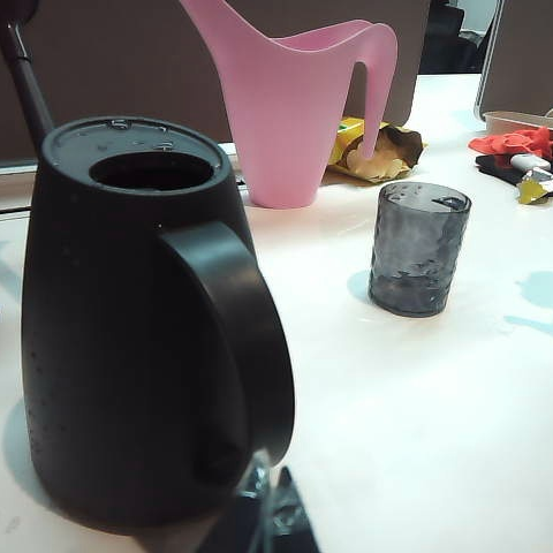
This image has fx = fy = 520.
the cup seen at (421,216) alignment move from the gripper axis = 86 mm right / 77 mm down
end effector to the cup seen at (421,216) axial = 319 mm
